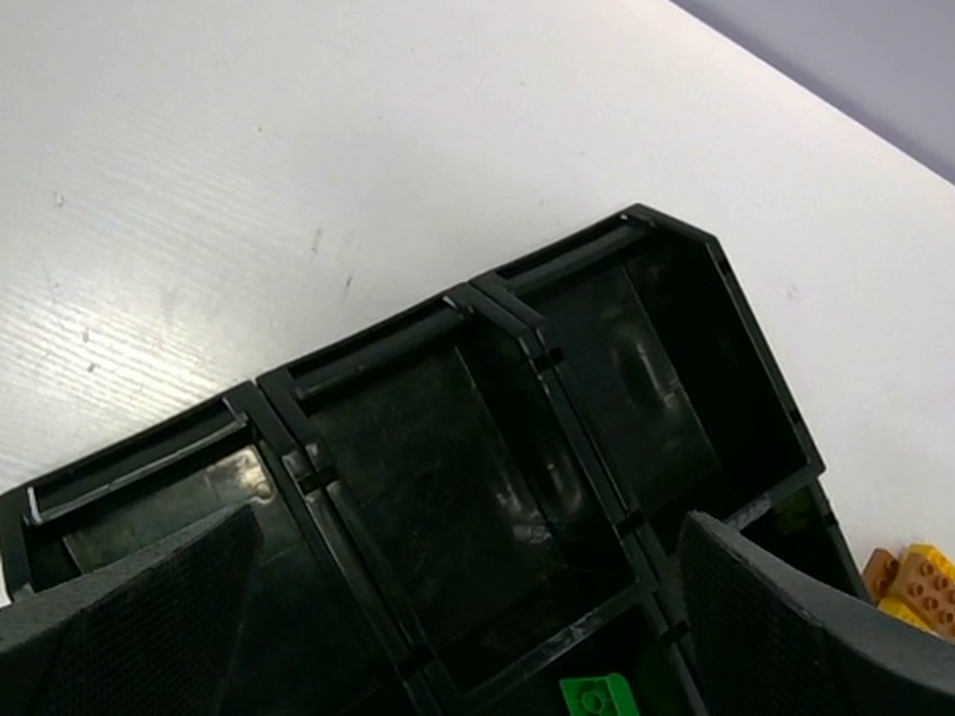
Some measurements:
**Question:** How far must you still advance to be level with the green brick at [602, 713] in centimetres?
**Answer:** 7.0 centimetres

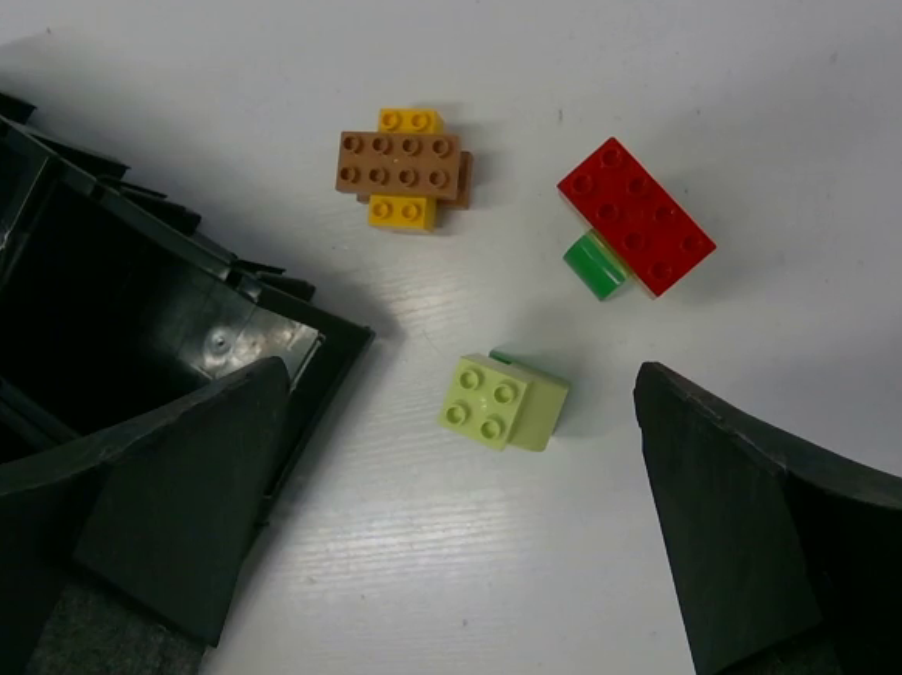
**Question:** How far must you still advance to be level with the small green brick at [595, 265] in centimetres?
**Answer:** 13.0 centimetres

